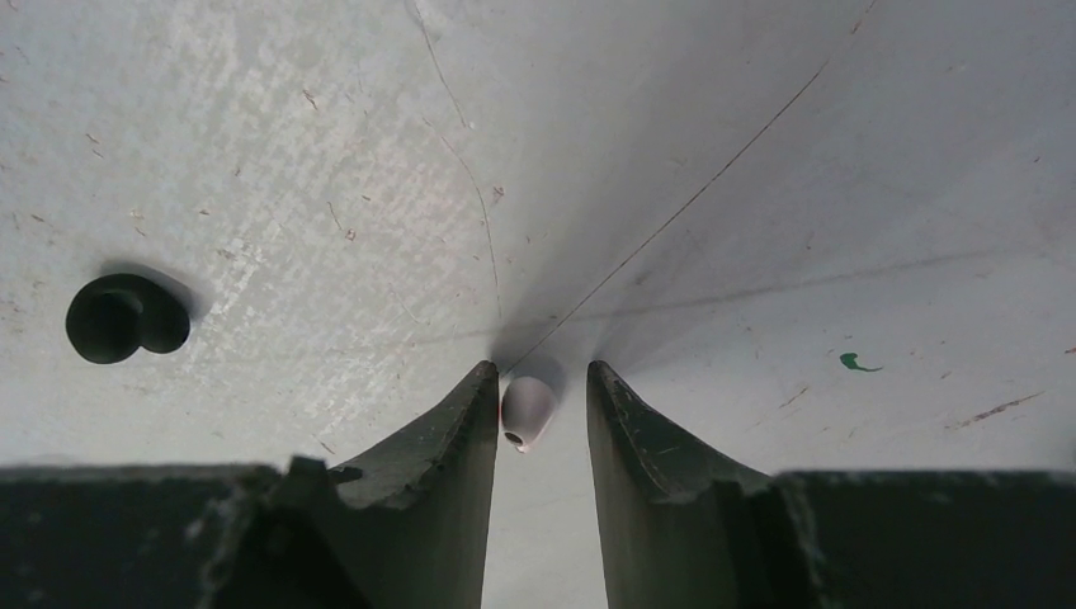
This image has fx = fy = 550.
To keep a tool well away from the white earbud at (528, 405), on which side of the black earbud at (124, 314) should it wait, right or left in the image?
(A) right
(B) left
B
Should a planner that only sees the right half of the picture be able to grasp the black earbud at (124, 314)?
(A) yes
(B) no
B
